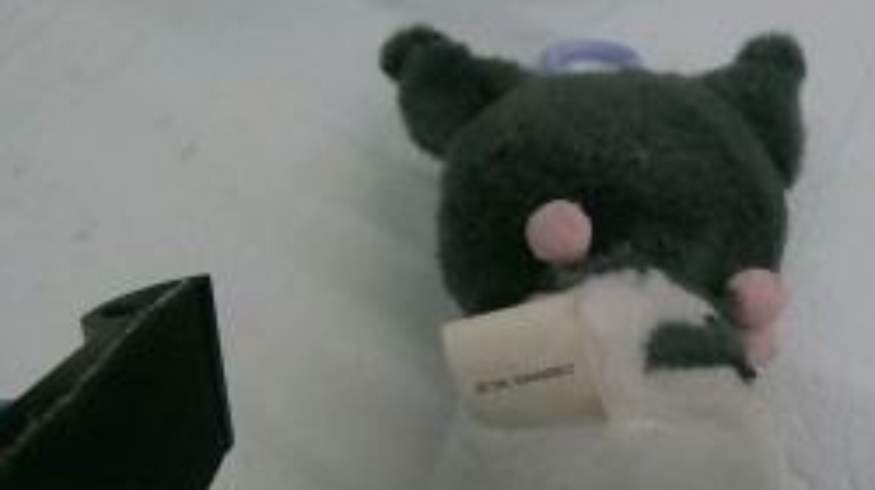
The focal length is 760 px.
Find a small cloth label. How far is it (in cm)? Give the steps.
Position in the image: (523, 365)
Edges: (461, 388), (590, 355)
Span in pixels = sqrt((590 - 461)^2 + (388 - 355)^2) = 133 px
True span ≈ 1.7 cm
Distance = focal length * true span / span in pixels = 760 * 1.7 / 133 = 9.7 cm
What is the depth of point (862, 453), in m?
0.149
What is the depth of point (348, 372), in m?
0.161
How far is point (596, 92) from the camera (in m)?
0.132
